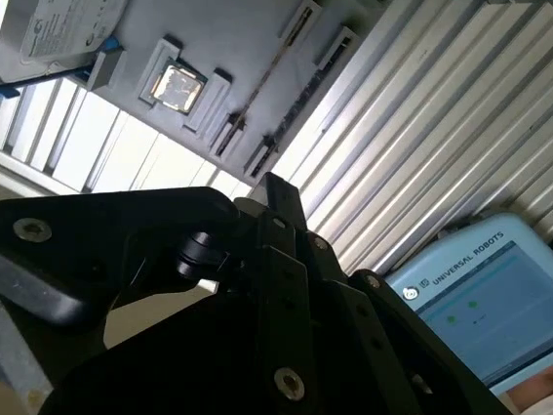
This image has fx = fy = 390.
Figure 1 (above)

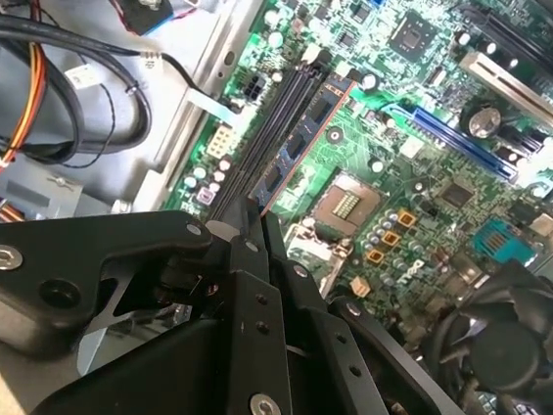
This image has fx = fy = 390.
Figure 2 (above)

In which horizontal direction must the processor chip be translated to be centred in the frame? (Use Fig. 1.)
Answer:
right
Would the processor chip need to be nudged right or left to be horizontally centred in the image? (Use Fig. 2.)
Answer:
left
